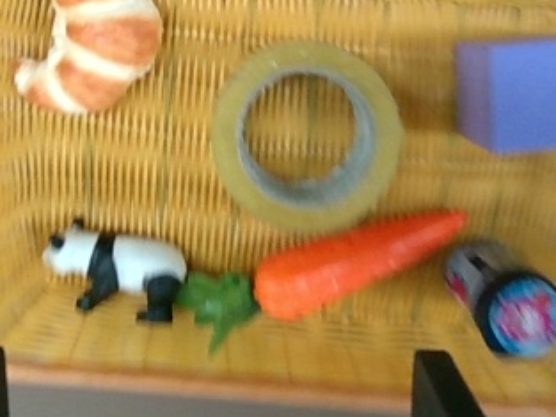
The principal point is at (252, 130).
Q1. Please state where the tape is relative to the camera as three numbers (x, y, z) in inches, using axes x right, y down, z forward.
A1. (1.8, 1.7, 16.0)

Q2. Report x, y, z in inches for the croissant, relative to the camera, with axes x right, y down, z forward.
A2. (-3.2, -2.3, 15.1)

